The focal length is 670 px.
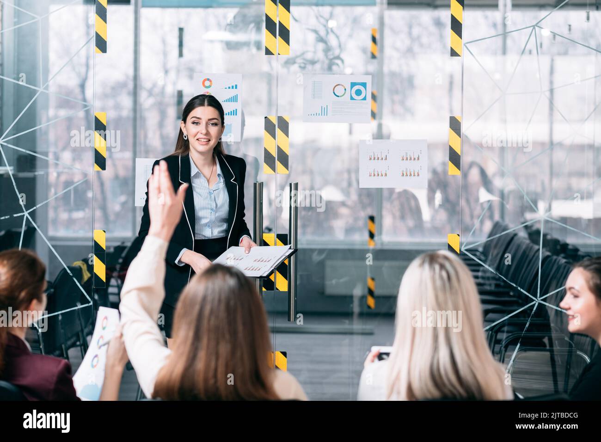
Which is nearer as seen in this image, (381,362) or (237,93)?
(381,362)

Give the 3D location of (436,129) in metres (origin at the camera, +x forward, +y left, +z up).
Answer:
(4.04, -0.82, 0.55)

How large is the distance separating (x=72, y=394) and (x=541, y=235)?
9.26 ft

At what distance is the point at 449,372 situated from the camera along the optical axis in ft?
7.75

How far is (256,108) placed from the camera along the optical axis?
4.02 meters

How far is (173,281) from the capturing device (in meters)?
3.85

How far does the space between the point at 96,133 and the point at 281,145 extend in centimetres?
112

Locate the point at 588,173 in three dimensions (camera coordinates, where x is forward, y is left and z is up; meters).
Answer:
(4.07, -1.75, 0.29)

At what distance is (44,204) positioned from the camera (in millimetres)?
4035

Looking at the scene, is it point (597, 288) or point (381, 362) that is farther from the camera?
point (597, 288)

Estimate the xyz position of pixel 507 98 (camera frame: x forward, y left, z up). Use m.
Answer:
(4.04, -1.25, 0.74)

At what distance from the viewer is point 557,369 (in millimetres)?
4086

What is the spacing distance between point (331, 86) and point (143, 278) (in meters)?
1.83

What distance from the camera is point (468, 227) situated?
13.4 feet

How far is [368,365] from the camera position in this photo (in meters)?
2.60

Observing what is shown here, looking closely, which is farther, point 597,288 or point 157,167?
point 157,167

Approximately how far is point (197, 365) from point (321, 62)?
2290mm

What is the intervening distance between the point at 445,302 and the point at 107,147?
239cm

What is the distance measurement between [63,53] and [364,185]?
6.46ft

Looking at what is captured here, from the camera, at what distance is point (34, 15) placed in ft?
13.1

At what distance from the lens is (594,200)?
13.3 feet
